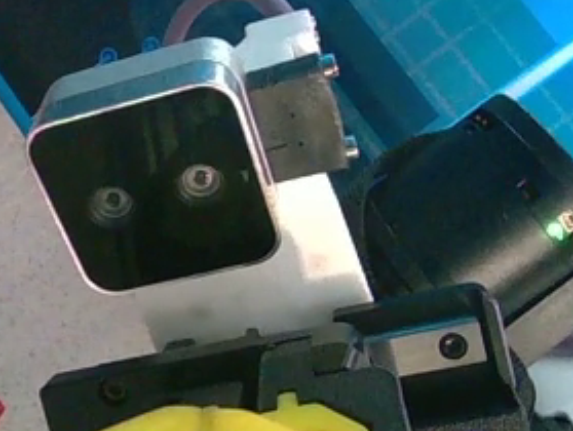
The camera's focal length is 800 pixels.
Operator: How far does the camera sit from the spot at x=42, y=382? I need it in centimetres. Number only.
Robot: 46.4
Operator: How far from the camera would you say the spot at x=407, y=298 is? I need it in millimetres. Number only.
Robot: 184
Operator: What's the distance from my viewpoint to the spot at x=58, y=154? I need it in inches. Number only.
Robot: 5.7
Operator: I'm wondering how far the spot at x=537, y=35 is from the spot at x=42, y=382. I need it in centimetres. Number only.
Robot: 48.4
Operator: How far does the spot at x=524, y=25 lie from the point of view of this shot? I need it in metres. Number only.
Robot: 0.686
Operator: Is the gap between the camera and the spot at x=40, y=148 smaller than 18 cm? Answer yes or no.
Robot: Yes.
